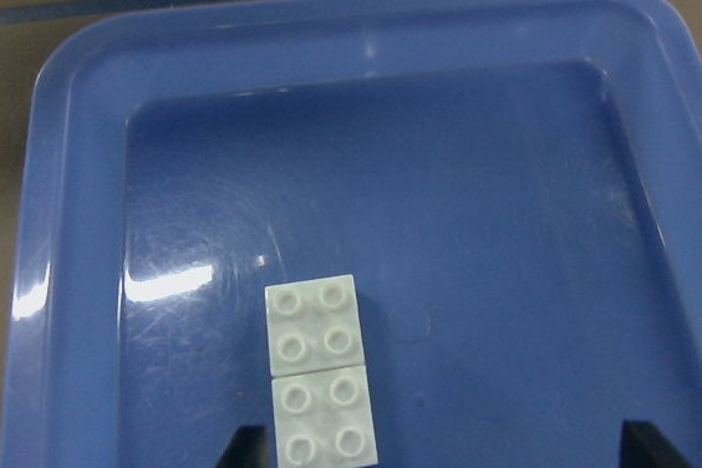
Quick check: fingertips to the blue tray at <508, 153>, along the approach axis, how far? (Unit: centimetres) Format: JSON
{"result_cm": 10.3}

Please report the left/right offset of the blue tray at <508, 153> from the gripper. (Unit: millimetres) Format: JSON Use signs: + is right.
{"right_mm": 36}

